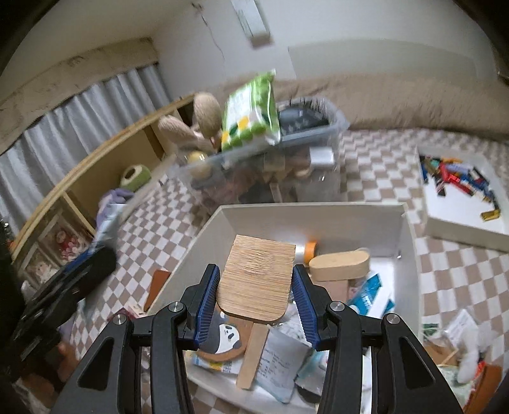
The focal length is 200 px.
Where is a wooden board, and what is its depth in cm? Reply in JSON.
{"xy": [258, 280], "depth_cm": 11.1}
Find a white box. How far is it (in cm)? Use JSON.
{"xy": [318, 220], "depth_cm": 28.4}
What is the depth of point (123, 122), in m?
0.851
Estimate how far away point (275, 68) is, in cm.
84.3
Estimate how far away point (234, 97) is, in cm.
33.7
